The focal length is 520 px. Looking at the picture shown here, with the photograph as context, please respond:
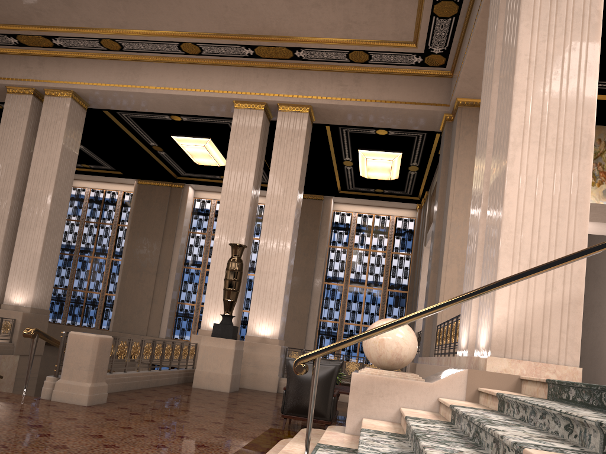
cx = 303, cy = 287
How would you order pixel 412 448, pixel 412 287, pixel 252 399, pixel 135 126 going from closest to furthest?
pixel 412 448, pixel 252 399, pixel 135 126, pixel 412 287

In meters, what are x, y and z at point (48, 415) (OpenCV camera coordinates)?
(-2.45, 1.25, 5.03)

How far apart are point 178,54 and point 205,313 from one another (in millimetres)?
5964

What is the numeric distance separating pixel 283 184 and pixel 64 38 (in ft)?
19.9

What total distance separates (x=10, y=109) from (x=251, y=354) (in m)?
8.54

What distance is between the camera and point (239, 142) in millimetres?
11805

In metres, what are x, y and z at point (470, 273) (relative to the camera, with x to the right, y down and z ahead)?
(1.84, -0.15, 5.72)

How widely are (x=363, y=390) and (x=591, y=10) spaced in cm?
390

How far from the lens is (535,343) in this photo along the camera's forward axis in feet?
14.1

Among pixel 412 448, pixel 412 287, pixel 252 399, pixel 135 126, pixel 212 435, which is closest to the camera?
pixel 412 448

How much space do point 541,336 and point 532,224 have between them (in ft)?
3.13

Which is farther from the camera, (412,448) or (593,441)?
(412,448)

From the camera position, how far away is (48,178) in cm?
1231

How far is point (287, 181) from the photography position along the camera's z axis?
11.5 meters

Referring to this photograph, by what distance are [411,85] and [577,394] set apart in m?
9.64

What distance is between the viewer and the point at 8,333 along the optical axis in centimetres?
1159

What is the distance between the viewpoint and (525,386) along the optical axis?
4.11 meters

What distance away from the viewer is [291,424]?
6585mm

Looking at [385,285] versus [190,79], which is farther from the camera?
[385,285]

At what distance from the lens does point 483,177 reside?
18.3ft

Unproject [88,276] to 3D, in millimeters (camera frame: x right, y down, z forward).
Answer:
(-8132, -373, 19764)

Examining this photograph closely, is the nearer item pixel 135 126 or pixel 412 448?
pixel 412 448

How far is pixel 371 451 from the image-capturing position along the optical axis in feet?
9.33
